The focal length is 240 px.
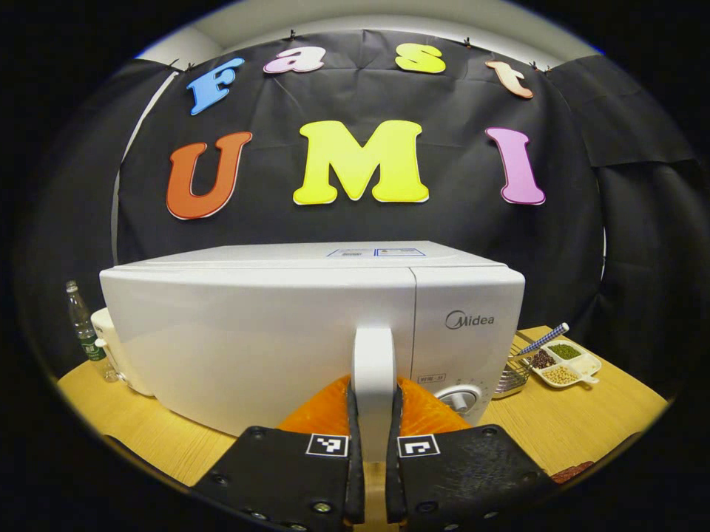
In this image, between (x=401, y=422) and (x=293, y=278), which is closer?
(x=401, y=422)

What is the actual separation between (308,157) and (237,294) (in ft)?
1.82

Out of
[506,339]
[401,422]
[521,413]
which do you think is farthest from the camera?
[521,413]

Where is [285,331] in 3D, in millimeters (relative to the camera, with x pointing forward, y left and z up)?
(131, 42, -43)

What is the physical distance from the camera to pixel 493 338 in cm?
12.0

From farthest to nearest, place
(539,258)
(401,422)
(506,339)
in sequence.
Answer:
(539,258)
(506,339)
(401,422)

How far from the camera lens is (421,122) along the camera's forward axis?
54.9 centimetres

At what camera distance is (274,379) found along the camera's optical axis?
0.458 ft

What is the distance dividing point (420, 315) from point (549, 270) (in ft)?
2.27

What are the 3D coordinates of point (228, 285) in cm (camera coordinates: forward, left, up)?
(13.0, 7.7, -1.3)

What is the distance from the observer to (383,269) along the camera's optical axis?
5.12 inches

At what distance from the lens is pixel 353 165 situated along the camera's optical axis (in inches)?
22.25

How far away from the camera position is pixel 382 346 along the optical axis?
0.12 meters

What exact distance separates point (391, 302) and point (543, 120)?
0.95 metres

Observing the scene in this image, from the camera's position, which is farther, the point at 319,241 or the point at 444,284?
the point at 319,241

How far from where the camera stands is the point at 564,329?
19.1 cm

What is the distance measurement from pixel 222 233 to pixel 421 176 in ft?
1.83

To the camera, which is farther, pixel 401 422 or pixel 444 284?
pixel 444 284

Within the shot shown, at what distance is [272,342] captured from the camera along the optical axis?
13.3cm

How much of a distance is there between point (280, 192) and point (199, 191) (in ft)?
0.87

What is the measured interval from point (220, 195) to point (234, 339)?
582mm

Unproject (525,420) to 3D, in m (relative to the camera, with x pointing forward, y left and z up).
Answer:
(0.176, -0.209, -0.227)

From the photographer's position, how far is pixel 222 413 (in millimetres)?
156
